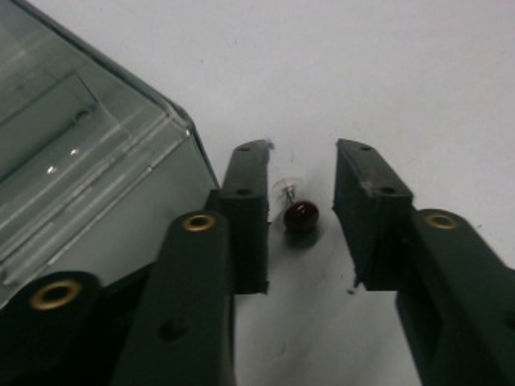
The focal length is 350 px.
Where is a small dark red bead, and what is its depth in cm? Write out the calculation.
Location: (301, 217)
Opposite edges: (284, 216), (317, 216)
Span in pixels = 317 − 284 = 33 px
Physical span ≈ 1.1 cm
Depth = focal length × physical span ÷ span in pixels = 350 × 1.1 ÷ 33 = 11.7 cm
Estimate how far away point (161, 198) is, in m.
0.119
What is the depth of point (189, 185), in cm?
12.1
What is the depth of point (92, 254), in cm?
11.2
